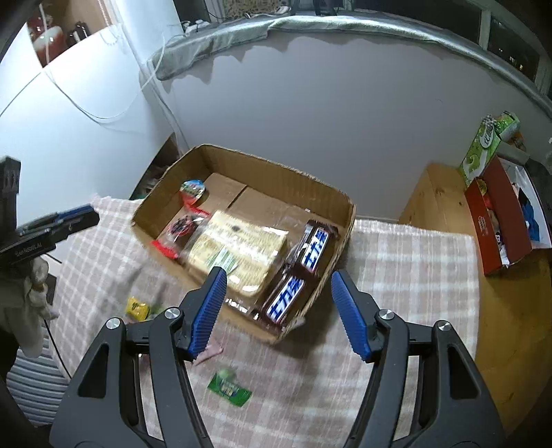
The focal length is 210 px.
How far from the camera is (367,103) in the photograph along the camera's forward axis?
0.491m

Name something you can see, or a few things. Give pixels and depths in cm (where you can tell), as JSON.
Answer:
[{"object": "red-black packet", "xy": [181, 227], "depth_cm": 25.5}, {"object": "red box", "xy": [497, 227]}, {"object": "wooden tabletop", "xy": [435, 200], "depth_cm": 53.8}, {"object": "green carton", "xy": [480, 152]}, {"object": "open cardboard box", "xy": [276, 165], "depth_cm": 25.2}, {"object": "round red-and-blue snack", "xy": [193, 190], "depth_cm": 30.4}]

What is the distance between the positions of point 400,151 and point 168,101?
813 millimetres

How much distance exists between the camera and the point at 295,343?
201 mm

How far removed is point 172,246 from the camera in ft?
0.817

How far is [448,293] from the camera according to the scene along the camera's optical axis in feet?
0.618

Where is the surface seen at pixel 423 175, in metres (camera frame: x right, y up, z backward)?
(0.538, 0.156, -0.639)

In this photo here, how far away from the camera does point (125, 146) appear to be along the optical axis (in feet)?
1.685

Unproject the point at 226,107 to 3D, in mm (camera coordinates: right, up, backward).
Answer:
(-163, 356, -604)

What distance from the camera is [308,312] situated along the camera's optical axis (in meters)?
0.217

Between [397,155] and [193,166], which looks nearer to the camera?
[193,166]

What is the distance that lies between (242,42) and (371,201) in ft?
2.509

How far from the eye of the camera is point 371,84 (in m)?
0.439

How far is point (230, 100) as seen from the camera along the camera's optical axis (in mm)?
579

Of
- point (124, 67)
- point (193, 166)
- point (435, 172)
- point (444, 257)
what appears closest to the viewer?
point (444, 257)

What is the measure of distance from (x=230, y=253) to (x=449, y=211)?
62.9cm

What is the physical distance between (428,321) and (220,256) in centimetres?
25.5

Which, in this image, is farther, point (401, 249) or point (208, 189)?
point (208, 189)
